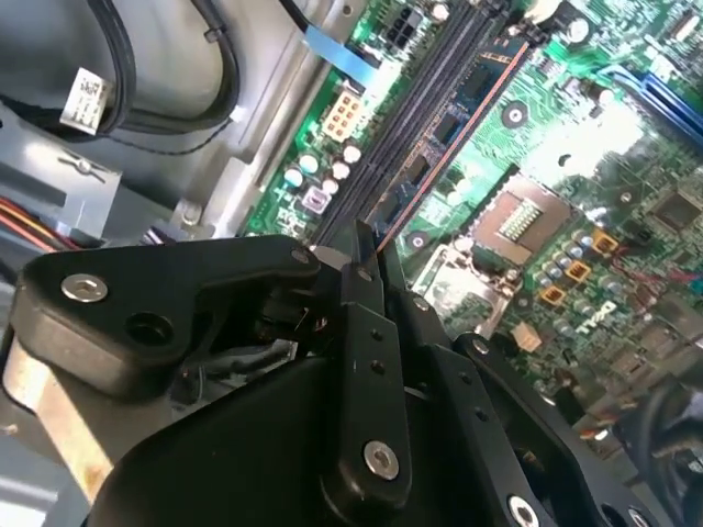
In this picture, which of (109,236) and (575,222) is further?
(575,222)

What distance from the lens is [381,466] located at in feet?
0.201

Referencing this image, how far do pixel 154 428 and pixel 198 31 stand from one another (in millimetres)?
182

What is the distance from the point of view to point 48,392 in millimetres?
65

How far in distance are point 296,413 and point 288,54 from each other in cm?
17.0

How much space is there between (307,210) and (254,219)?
27 mm

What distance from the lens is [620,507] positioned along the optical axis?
0.076 metres

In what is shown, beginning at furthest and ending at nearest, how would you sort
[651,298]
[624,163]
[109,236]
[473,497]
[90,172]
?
1. [651,298]
2. [624,163]
3. [109,236]
4. [90,172]
5. [473,497]

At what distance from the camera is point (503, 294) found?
236 millimetres

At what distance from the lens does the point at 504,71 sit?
13.0 cm

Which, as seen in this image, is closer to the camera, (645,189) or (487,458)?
(487,458)

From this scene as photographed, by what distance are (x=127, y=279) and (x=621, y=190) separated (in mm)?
224

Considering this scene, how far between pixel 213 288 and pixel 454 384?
0.051 m

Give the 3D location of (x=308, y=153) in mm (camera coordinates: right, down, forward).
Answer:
(-19, -50, 197)

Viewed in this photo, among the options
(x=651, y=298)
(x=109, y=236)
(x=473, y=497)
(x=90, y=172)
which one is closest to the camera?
(x=473, y=497)

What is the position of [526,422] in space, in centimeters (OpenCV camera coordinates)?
(3.8, 3.5, 9.4)

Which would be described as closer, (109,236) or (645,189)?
(109,236)

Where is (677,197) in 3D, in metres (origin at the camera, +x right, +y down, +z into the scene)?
(0.162, -0.033, 0.213)

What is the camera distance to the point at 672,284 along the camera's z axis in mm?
241

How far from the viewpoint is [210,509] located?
0.053 metres

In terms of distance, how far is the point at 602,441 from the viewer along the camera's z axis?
0.246 metres

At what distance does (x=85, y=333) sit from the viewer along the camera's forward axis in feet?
0.204

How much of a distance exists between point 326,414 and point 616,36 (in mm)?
197
